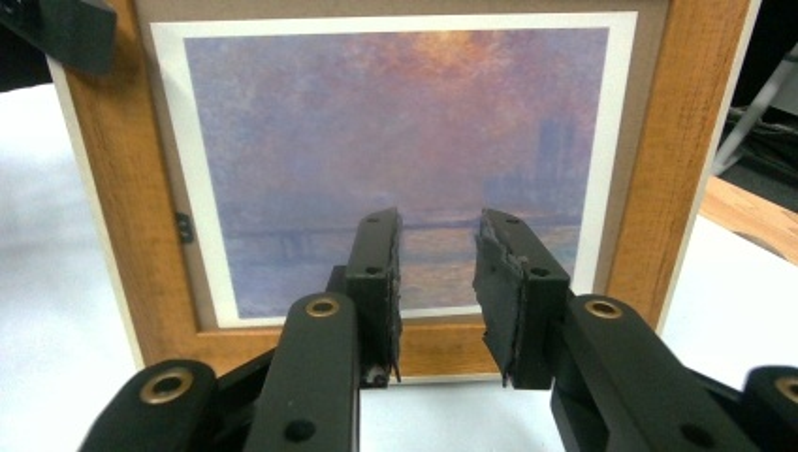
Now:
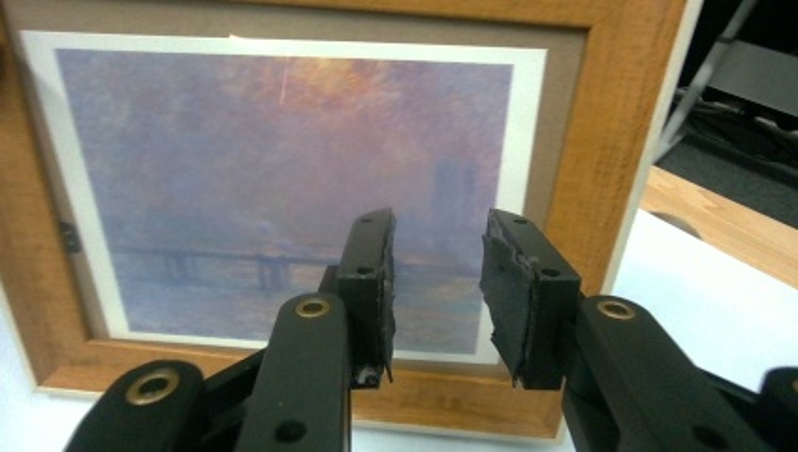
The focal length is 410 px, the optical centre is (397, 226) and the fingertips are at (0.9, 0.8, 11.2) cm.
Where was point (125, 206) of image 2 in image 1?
[243, 190]
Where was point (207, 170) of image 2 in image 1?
[329, 146]
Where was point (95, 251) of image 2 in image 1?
[208, 240]
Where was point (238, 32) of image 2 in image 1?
[365, 11]
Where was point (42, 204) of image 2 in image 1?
[162, 195]
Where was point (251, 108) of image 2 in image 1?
[374, 82]
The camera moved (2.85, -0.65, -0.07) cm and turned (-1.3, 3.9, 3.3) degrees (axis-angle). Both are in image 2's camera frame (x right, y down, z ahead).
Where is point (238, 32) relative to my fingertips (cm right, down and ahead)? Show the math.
Match in image 1: (365, 11)
Lens distortion: small
With the camera's turn undone = (365, 11) rotated by (1.3, -3.9, -3.3) degrees = (323, 0)
Disparity in x = 323 - 238 = 85 px
Pixels from centre = 323 - 397 = -74 px
Depth = (focal length × move right - pixels from centre × move ahead) / disparity = (410 × 2.85 - (-74) × (-0.07)) / 85 = (1168.5 - 5.18) / 85 = 1163.32 / 85 = 13.7 cm
Right of the camera = (x - centre x) × depth / focal length = (238 - 397) × 13.7 / 410 = -5.3 cm
Down from the camera = (y - centre y) × depth / focal length = (32 - 226) × 13.7 / 410 = -6.5 cm
From the fingertips = (right, down, depth) - fingertips = (-5.3, -6.5, 13.7) - (0.9, 0.8, 11.2) = (-6.2, -7.3, 2.5) cm
Between the fingers? no
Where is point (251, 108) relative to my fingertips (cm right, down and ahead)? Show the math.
Match in image 1: (374, 82)
Lens distortion: small
With the camera's turn undone = (374, 82) rotated by (1.3, -3.9, -3.3) degrees = (337, 73)
Disparity in x = 337 - 251 = 86 px
Pixels from centre = 337 - 397 = -60 px
Depth = (focal length × move right - pixels from centre × move ahead) / disparity = (410 × 2.85 - (-60) × (-0.07)) / 86 = (1168.5 - 4.2) / 86 = 1164.3 / 86 = 13.5 cm
Right of the camera = (x - centre x) × depth / focal length = (251 - 397) × 13.5 / 410 = -4.8 cm
Down from the camera = (y - centre y) × depth / focal length = (108 - 226) × 13.5 / 410 = -3.9 cm
From the fingertips = (right, down, depth) - fingertips = (-4.8, -3.9, 13.5) - (0.9, 0.8, 11.2) = (-5.7, -4.7, 2.3) cm
Between the fingers? no
